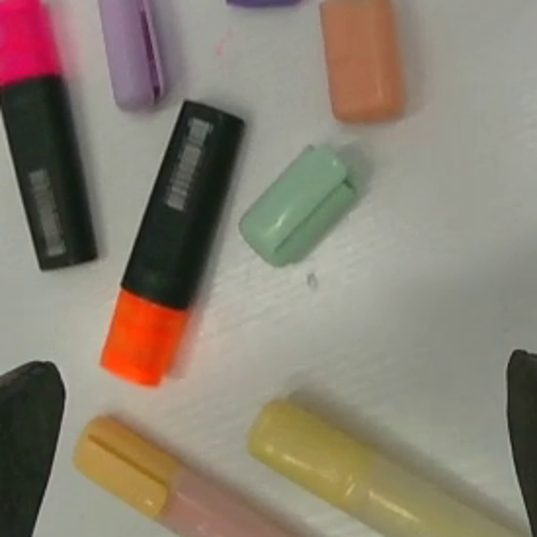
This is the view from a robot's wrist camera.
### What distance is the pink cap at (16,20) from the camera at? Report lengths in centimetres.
About 28.7 centimeters

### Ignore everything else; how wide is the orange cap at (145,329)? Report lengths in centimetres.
About 2.6 centimeters

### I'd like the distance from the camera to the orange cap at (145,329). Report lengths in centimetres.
About 28.1 centimeters

